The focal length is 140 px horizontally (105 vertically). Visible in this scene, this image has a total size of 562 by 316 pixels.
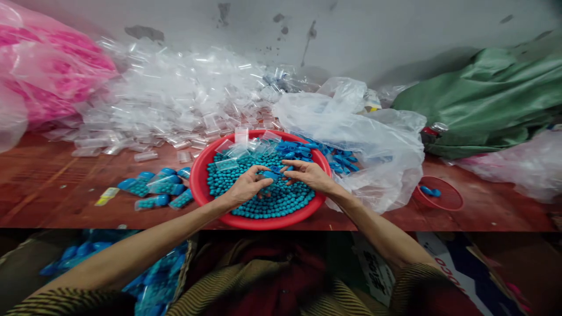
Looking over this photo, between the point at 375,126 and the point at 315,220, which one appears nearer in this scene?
the point at 375,126

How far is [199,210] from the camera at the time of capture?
0.730 ft

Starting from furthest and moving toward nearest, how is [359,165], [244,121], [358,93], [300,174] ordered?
1. [244,121]
2. [359,165]
3. [358,93]
4. [300,174]

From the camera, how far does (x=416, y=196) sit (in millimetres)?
461

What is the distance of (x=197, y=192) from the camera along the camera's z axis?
0.936 ft

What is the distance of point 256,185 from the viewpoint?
10.41 inches

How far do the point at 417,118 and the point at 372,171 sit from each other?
247 millimetres

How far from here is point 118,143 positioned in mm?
447

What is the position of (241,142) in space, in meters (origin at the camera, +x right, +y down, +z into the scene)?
(-0.097, -0.057, 0.374)

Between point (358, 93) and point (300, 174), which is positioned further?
point (358, 93)

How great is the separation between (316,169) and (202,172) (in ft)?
0.853

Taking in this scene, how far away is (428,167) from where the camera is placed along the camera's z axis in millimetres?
566

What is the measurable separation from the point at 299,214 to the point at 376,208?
0.229m

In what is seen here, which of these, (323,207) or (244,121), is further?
(244,121)

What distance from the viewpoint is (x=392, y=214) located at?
1.374ft

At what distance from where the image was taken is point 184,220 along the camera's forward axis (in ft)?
0.685

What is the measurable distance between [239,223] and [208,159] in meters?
0.208

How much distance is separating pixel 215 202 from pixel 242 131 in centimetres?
25.1

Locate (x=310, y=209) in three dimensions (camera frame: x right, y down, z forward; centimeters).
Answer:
(7.2, 14.1, 29.1)

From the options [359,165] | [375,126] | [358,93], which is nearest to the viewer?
[375,126]

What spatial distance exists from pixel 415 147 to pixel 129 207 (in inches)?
29.01

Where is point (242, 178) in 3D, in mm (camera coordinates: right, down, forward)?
(-66, 51, 268)

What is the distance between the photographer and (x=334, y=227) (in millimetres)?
378
